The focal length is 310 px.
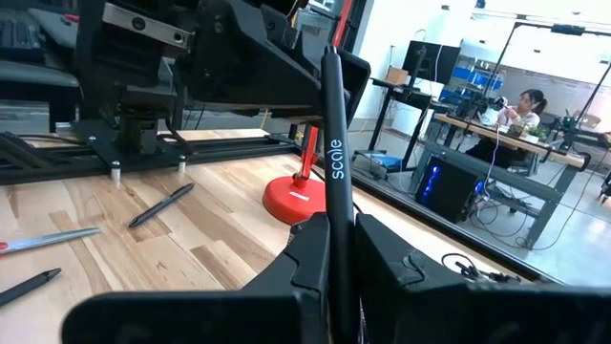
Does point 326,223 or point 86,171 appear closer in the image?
point 326,223

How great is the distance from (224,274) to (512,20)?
5.13m

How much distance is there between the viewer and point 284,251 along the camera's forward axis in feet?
0.25

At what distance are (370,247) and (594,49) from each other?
480.5cm

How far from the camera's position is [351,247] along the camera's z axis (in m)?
0.09

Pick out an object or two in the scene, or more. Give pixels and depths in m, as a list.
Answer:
- thin black pen (332, 143): 0.112 m

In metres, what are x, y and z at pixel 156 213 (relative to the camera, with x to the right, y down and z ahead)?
(-0.208, 0.055, 0.414)

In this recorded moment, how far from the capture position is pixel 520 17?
4028 millimetres

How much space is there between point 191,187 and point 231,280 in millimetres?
212

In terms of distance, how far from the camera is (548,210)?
9.155 ft

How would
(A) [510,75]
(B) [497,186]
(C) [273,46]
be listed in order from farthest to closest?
1. (A) [510,75]
2. (B) [497,186]
3. (C) [273,46]

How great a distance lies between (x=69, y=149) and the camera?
47.5 centimetres

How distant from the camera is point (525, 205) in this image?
2.98 meters

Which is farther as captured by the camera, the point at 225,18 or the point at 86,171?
the point at 86,171

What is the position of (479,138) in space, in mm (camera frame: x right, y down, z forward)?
(1749, -361, 3205)

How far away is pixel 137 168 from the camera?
499 millimetres

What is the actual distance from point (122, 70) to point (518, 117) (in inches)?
139.10

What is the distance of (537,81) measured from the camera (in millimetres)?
3777
